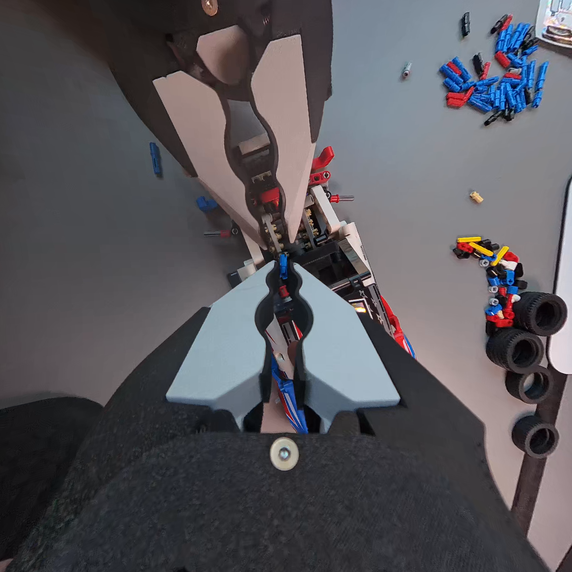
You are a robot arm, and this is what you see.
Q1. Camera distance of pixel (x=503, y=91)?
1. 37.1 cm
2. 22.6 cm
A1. 2

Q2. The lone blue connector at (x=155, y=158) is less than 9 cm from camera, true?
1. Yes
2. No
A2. 2

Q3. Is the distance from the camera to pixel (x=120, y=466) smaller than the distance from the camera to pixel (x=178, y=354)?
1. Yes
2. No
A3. 1

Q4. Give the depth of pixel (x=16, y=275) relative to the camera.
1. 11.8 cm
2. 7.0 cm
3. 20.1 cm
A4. 3

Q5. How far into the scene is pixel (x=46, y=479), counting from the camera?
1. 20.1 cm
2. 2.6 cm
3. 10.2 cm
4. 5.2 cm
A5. 1

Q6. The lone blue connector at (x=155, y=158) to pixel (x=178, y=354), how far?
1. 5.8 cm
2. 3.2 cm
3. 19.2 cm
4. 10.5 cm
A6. 3

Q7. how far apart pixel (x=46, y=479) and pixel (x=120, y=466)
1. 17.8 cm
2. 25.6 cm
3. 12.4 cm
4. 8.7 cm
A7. 2

